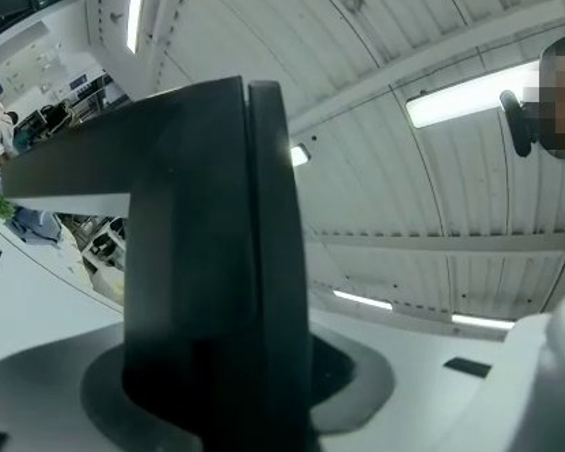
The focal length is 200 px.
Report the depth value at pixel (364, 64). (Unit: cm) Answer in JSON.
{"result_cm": 139.9}
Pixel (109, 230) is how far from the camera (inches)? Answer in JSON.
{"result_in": 89.3}
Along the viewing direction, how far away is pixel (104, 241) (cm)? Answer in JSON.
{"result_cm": 220.3}
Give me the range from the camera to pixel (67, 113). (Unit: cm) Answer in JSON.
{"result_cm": 277.8}
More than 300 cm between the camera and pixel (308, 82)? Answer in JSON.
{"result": false}
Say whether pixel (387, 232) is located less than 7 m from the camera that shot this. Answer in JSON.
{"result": true}
